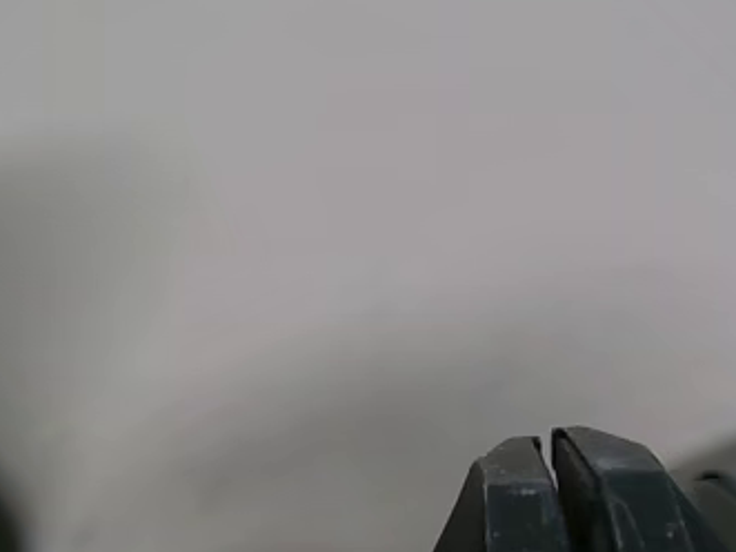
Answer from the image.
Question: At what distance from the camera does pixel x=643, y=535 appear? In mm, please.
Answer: Its depth is about 69 mm.

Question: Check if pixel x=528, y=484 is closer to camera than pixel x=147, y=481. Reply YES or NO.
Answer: YES

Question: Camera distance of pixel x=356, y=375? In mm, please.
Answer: Pixel x=356, y=375 sits about 176 mm away.

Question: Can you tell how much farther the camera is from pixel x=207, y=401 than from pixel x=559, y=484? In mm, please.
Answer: Pixel x=207, y=401 is 92 mm farther back.

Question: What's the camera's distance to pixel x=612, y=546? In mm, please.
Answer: Estimated at 69 mm.

